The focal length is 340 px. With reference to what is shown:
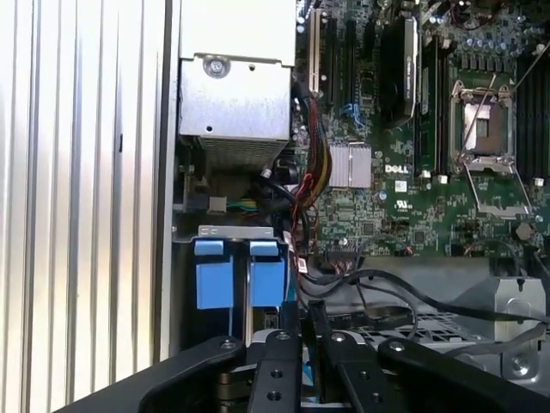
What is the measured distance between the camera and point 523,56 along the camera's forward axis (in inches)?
14.93

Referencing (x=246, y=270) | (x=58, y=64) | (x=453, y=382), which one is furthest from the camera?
(x=58, y=64)

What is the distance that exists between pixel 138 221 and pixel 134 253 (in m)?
0.032

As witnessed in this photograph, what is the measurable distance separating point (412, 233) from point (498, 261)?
0.370 ft

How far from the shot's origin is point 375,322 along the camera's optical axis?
33.7 cm

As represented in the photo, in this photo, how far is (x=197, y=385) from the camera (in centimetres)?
9.1

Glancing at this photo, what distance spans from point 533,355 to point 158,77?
1.420ft

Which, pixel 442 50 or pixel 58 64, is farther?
pixel 442 50

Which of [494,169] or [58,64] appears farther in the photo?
[494,169]

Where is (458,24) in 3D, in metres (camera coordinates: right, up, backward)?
(0.201, 0.203, -0.366)

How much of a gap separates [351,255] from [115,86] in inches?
11.53

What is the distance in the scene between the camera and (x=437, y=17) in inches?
14.24

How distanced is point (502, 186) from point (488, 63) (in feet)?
0.447

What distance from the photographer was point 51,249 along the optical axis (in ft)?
1.064

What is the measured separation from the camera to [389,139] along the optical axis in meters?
0.358

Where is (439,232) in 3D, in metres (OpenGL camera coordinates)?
(0.180, -0.023, -0.368)

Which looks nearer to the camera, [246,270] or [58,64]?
[246,270]

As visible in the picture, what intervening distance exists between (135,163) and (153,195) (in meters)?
0.037

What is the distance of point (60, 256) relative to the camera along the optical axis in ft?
1.069

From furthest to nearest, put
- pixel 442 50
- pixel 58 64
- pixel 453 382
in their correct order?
pixel 442 50, pixel 58 64, pixel 453 382

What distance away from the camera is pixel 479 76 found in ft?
1.223

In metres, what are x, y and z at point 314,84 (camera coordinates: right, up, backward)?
(0.039, 0.124, -0.334)

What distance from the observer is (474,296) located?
1.005 ft
